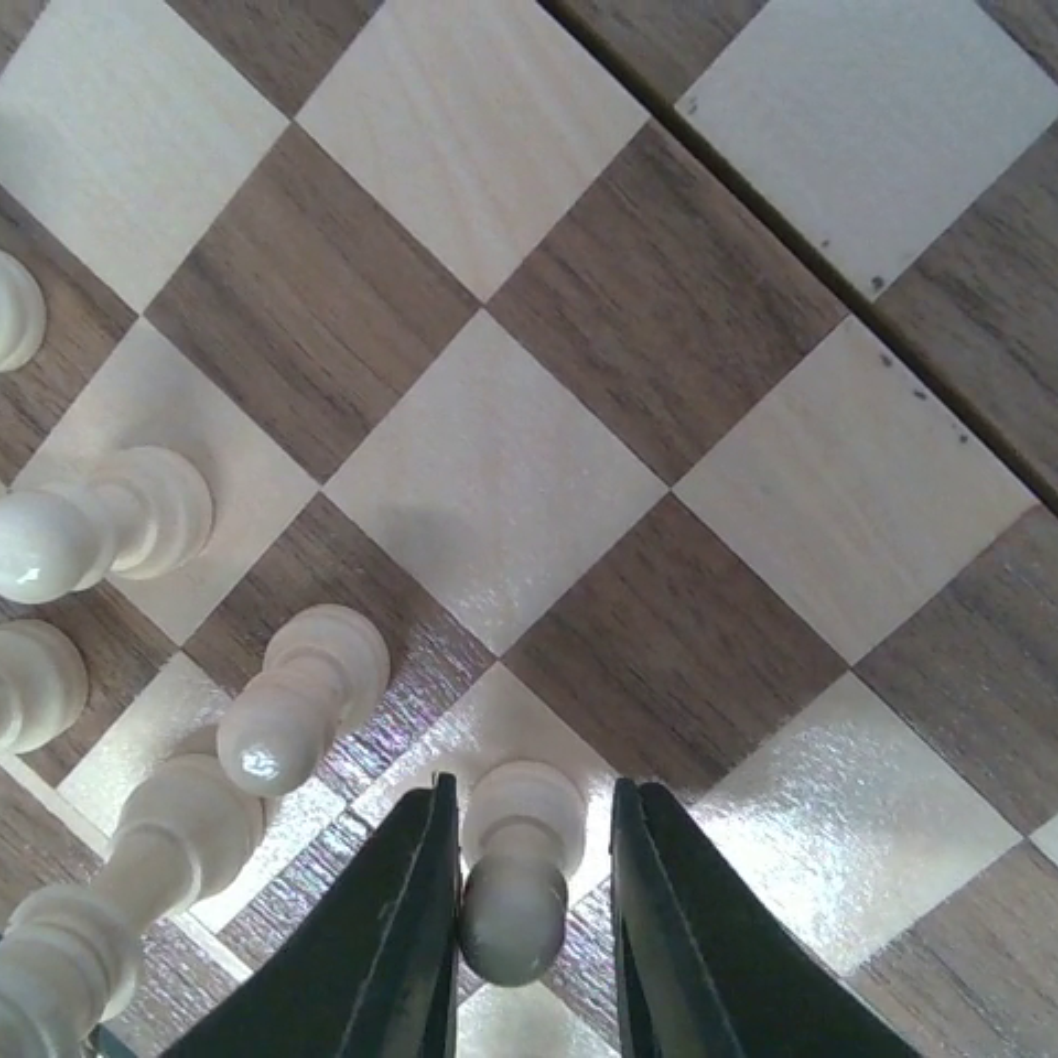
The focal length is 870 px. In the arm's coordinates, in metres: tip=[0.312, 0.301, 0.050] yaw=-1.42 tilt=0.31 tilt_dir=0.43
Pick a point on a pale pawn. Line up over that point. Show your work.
Pale pawn: pixel (523, 880)
Where the gripper would land: (534, 831)
Gap right in the image ≈ 0.000 m
Gap up in the image ≈ -0.001 m
Image right, in the arm's axes = (cos(yaw), sin(yaw)) = (cos(-1.42), sin(-1.42)) = (0.150, -0.989)
Image up, in the arm's axes = (-sin(yaw), cos(yaw)) = (0.989, 0.150)
Move = gap right * image right + gap up * image up = 0.000 * (0.150, -0.989) + (-0.001) * (0.989, 0.150) = (-0.001, 0.000) m
Target = tip + move = (0.312, 0.301) + (-0.001, 0.000) = (0.311, 0.301) m
Length of the move = sqrt((-0.001)^2 + 0.000^2) = 0.001 m
Lined up to begin with (within 0.02 m)? 0.001 < 0.02, so yes
